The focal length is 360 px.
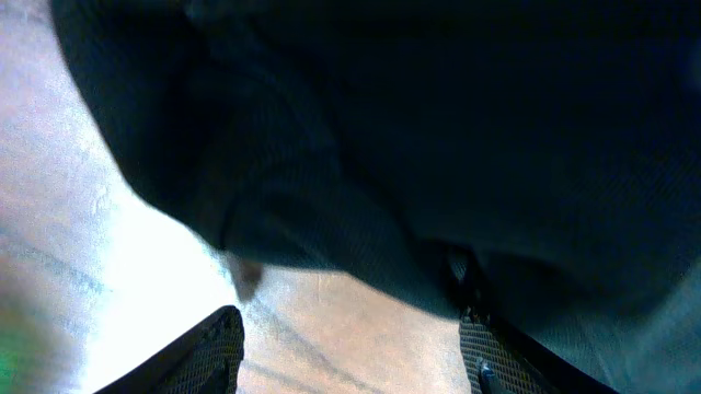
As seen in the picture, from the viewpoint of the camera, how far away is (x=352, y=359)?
12.6 centimetres

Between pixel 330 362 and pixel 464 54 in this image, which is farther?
pixel 330 362

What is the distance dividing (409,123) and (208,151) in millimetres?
45

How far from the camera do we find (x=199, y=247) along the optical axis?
0.09m

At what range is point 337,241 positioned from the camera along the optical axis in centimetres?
8.5

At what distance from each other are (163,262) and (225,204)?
0.085ft

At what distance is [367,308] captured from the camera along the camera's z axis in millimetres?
112

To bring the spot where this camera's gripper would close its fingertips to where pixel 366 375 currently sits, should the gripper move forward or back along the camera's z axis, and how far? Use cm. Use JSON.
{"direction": "forward", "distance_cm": 3.8}

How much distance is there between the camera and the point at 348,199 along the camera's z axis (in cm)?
8.3

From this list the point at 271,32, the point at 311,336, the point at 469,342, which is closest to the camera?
the point at 271,32

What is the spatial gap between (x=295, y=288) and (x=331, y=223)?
1.19 inches

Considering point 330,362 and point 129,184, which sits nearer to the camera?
point 129,184

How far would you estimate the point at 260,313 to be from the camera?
106 millimetres

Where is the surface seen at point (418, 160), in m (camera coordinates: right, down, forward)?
(0.016, -0.009, 0.085)

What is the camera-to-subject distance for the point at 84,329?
0.10 metres

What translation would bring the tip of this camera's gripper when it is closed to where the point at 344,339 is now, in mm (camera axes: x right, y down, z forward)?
(-2, 14, 24)

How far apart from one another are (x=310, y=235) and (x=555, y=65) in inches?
2.64

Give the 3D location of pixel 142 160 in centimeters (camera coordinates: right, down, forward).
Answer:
(-4.5, -0.8, 7.5)

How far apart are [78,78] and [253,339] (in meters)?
0.08

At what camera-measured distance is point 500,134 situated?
8.4 cm

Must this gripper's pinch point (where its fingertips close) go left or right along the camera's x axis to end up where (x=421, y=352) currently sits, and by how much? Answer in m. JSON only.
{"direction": "right", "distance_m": 0.026}

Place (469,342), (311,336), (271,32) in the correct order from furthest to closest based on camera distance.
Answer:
(311,336) > (469,342) > (271,32)

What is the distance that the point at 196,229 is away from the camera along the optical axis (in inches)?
3.35

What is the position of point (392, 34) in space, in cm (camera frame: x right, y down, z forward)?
(0.8, -3.3, 7.2)

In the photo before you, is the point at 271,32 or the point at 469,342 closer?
the point at 271,32

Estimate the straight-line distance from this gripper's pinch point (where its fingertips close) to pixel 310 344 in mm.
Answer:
30

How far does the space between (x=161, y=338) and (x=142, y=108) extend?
0.07m
